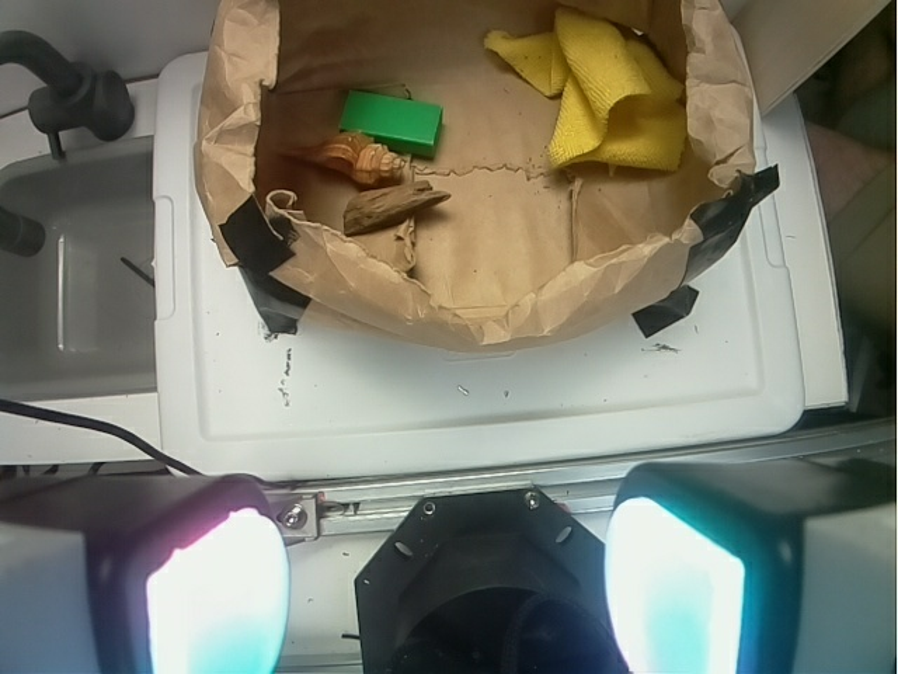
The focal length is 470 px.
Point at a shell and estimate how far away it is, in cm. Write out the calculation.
Position in the image: (351, 153)
Opposite edges: (341, 171), (357, 133)
Size in pixels = √((357 - 341)² + (171 - 133)²) = 41 px
Physical size ≈ 2.6 cm
Depth = focal length · physical size / size in pixels = 470 · 2.6 / 41 = 29.8 cm
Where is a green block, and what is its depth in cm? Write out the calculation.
Position in the image: (407, 125)
Opposite edges: (342, 113), (438, 133)
Size in pixels = √((438 - 342)² + (133 - 113)²) = 98 px
Physical size ≈ 6.4 cm
Depth = focal length · physical size / size in pixels = 470 · 6.4 / 98 = 30.7 cm
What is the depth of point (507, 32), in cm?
29.4
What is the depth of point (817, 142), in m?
0.303
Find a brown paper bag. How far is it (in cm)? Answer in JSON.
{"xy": [535, 256], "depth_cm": 29.8}
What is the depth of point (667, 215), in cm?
29.1
